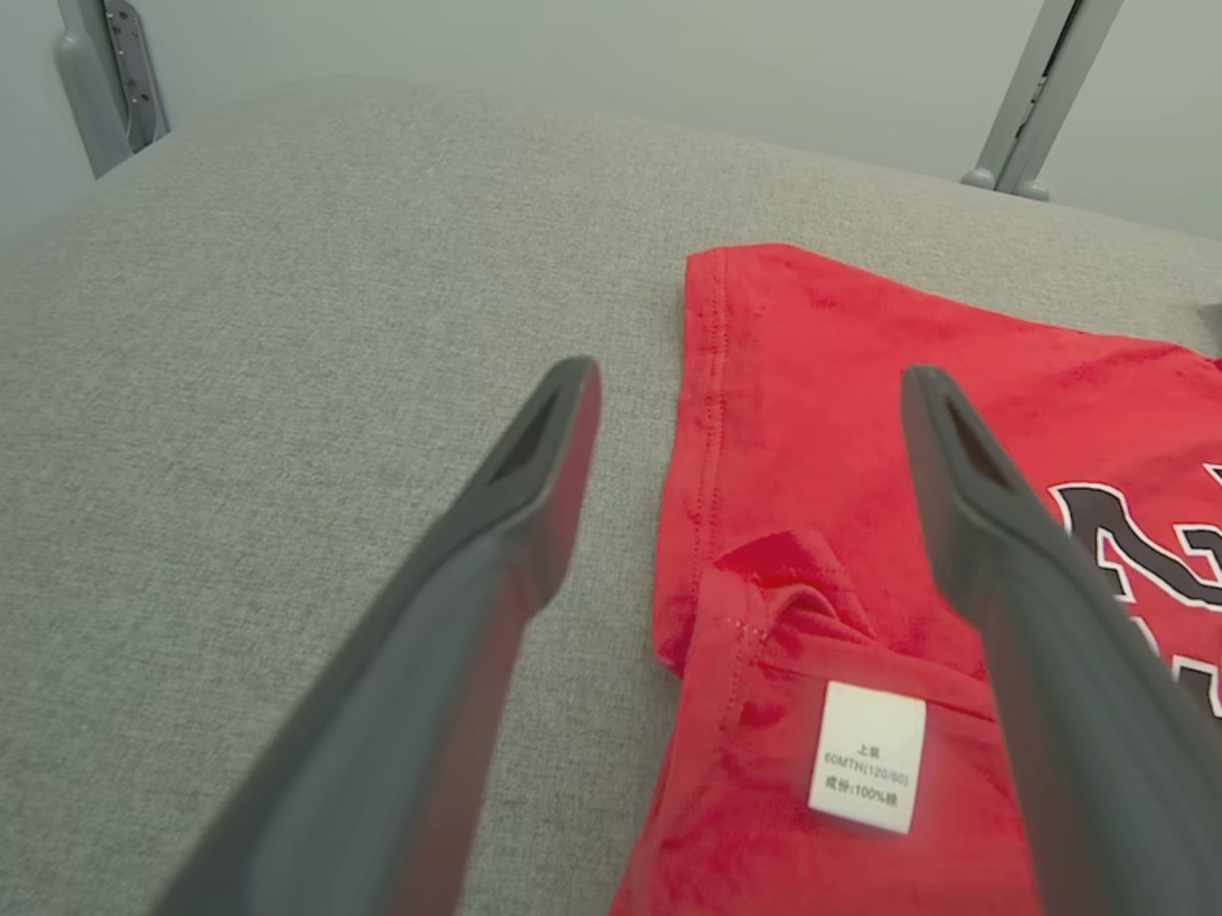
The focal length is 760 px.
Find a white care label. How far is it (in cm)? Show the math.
Position in the image: (875, 722)
Edges: (818, 749), (917, 765)
Apparent span = √((917 − 818)² + (765 − 749)²) = 100 px
True span ≈ 2.5 cm
Distance = focal length × true span ÷ apparent span = 760 × 2.5 ÷ 100 = 19.0 cm
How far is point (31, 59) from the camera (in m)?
0.66
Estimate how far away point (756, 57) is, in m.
0.83
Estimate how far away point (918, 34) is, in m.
0.81
